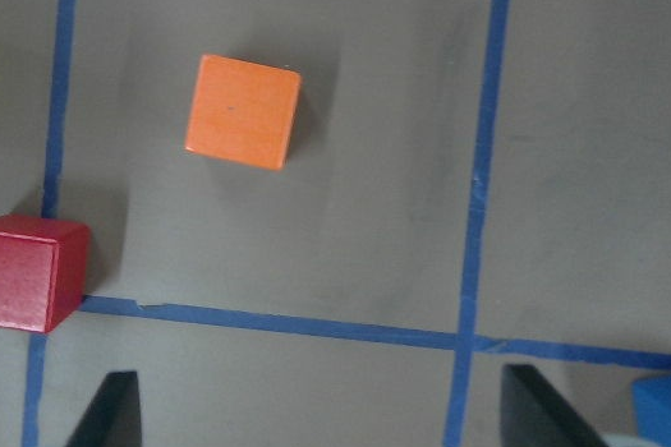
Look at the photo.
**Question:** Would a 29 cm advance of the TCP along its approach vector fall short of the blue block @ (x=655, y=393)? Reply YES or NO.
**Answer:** NO

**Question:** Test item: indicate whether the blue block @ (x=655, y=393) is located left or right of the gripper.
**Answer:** Right

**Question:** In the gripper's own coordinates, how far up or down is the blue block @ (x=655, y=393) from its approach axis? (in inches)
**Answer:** 3.4 in down

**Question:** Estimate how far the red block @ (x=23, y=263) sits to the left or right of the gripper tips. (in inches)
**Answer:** 5.4 in to the left

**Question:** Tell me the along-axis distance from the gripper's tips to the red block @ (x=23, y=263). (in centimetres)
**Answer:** 13.7 cm

